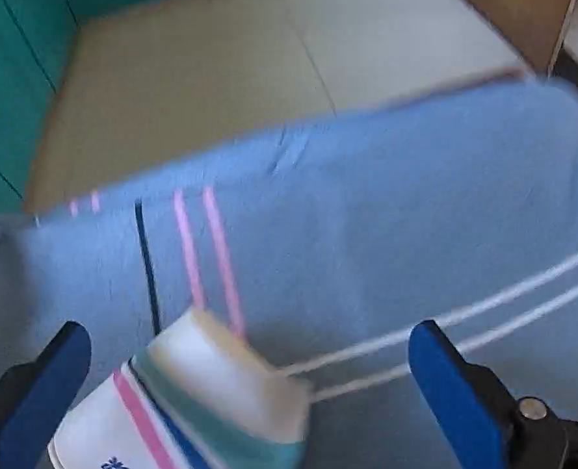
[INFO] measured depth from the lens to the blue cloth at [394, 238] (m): 0.162
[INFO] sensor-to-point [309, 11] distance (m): 1.038
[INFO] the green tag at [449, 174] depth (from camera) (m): not in frame
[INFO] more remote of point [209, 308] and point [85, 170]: point [85, 170]
